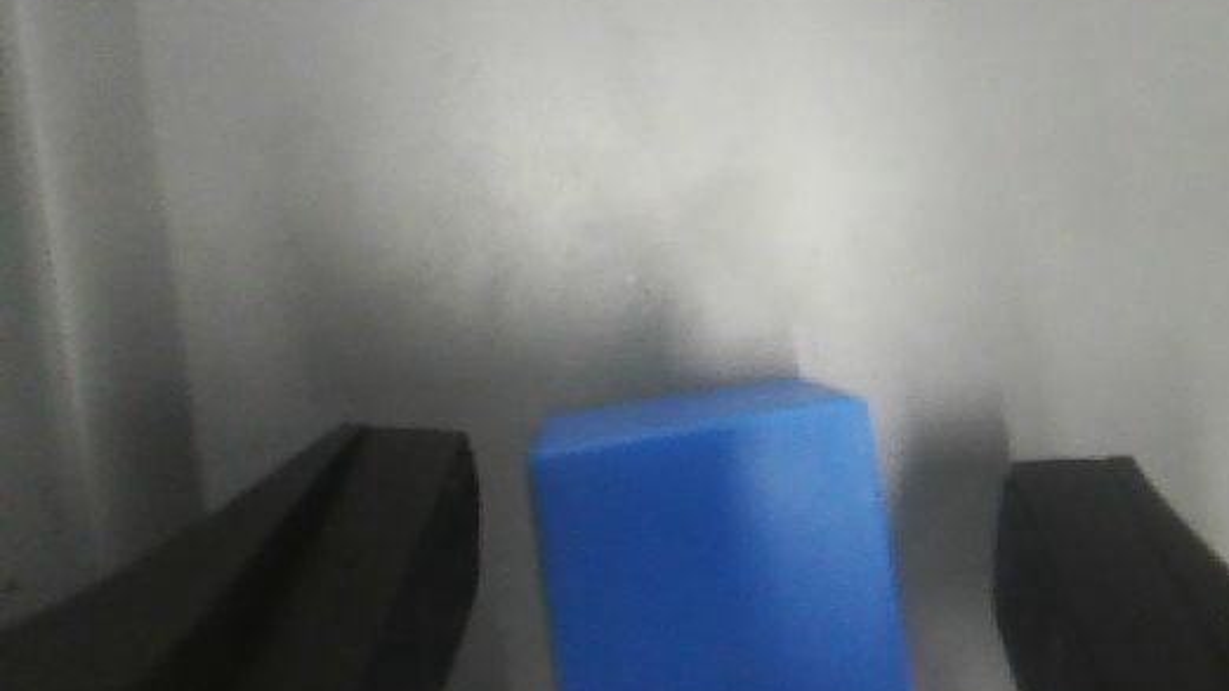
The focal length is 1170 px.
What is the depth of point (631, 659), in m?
0.12
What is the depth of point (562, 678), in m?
0.11
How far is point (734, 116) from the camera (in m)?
0.15
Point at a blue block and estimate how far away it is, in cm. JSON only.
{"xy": [720, 623], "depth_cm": 11.6}
